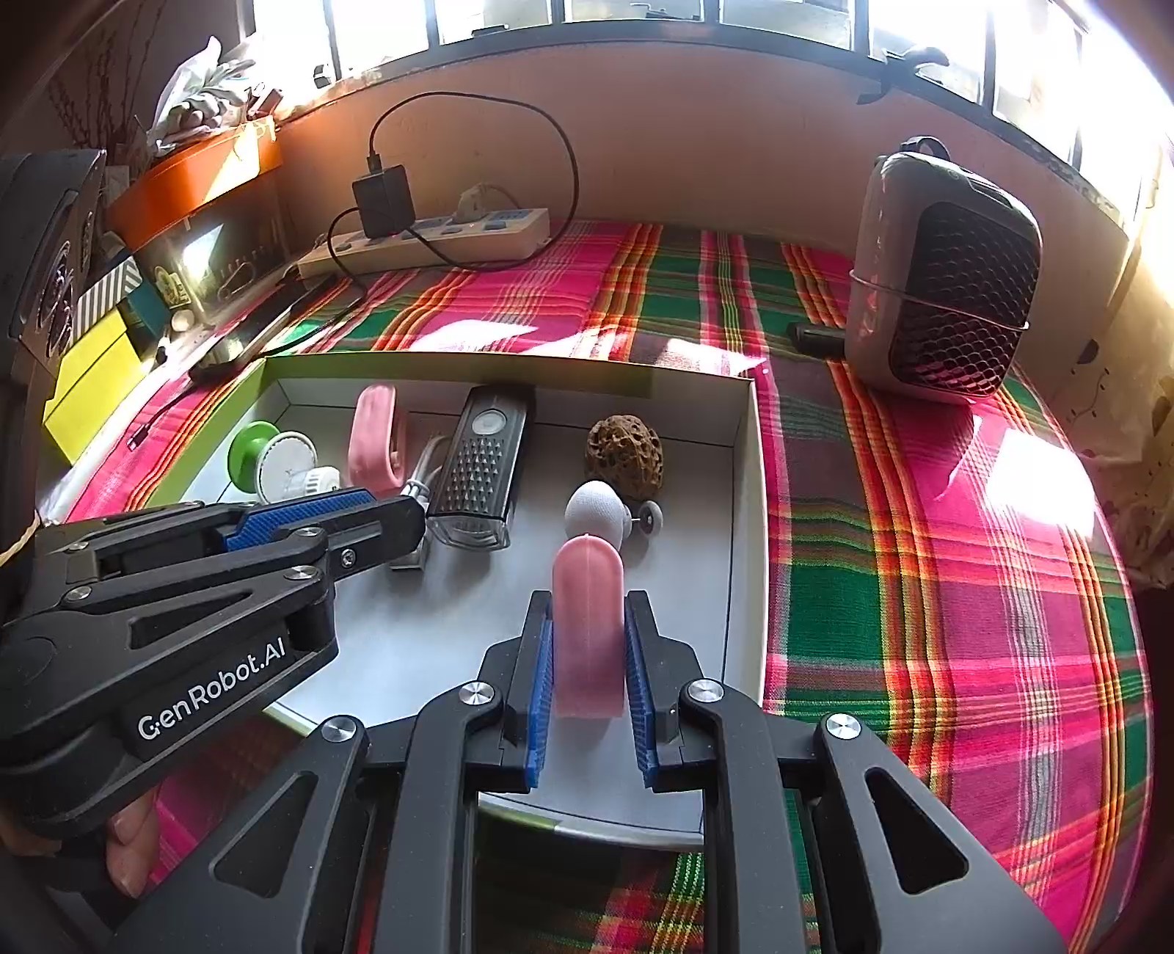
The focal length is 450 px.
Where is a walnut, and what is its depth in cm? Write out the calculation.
Position in the image: (625, 455)
Edges: (585, 457), (662, 457)
Apparent span = 662 - 585 = 77 px
Actual span ≈ 2.6 cm
Distance = focal length · actual span / apparent span = 450 · 2.6 / 77 = 15.2 cm
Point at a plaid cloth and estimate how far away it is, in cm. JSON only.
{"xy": [952, 594], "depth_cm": 12.9}
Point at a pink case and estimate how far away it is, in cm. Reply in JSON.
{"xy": [376, 452], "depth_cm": 15.8}
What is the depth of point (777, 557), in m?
0.148
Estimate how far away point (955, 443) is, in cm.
18.1
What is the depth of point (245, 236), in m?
0.375
